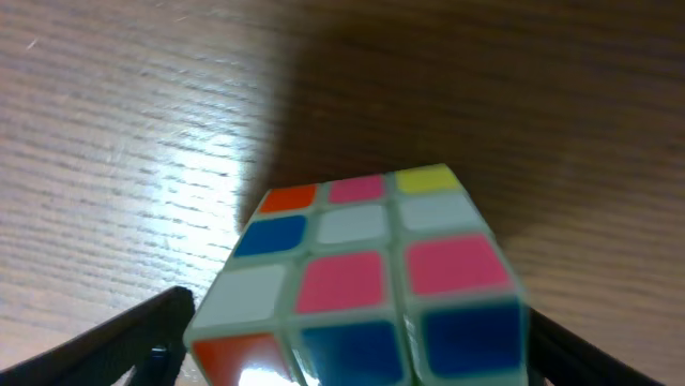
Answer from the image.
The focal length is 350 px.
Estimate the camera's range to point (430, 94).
~9.3 centimetres

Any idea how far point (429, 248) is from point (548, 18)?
~6.5 centimetres

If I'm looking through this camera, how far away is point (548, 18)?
~8.4 centimetres

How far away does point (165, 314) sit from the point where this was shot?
~8.3 centimetres

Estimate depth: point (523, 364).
~6.0 centimetres

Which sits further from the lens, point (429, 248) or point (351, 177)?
point (351, 177)

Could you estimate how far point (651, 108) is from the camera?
~9.1 centimetres

